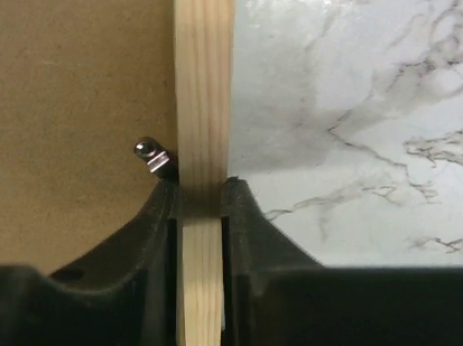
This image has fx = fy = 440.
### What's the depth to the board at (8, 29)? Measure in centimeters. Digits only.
11.6

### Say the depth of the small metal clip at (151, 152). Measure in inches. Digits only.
5.6

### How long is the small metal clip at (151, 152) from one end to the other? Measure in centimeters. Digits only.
1.9

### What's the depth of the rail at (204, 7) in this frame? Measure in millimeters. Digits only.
116

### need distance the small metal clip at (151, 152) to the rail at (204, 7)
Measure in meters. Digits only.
0.051

